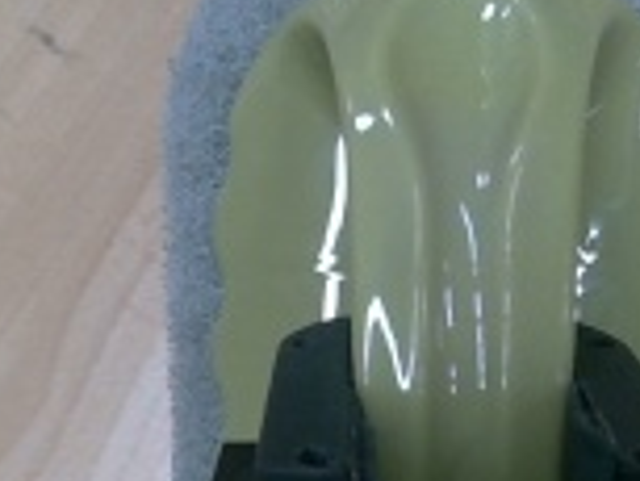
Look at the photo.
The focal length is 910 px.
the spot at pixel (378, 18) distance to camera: 9.2 centimetres
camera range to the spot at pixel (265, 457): 7.6 centimetres
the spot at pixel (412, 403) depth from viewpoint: 8.6 centimetres
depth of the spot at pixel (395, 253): 8.7 centimetres
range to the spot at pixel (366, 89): 9.0 centimetres
